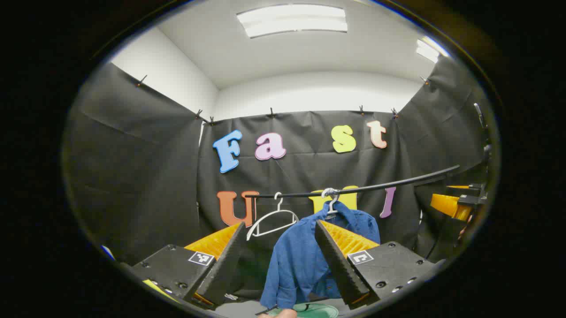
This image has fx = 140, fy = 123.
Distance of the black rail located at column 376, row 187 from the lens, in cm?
32.8 cm
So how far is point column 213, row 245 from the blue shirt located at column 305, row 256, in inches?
14.3 in
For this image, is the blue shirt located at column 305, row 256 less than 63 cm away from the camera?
yep
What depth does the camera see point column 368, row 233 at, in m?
0.353 m
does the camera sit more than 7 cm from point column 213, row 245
yep
